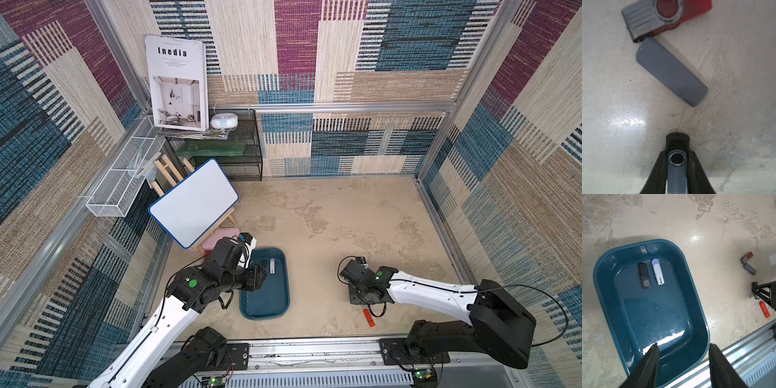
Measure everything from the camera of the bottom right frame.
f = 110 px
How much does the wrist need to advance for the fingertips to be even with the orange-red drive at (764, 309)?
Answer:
24.2 centimetres forward.
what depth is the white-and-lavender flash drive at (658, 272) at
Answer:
It's about 25.6 centimetres away.
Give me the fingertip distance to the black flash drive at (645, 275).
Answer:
About 19.4 centimetres straight-line.
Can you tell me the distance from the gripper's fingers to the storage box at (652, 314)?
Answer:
17.6 centimetres in a straight line.
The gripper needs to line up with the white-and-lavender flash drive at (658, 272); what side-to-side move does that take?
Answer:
Close to 6.5 centimetres left.
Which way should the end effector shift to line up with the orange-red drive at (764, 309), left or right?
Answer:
Hmm, right.
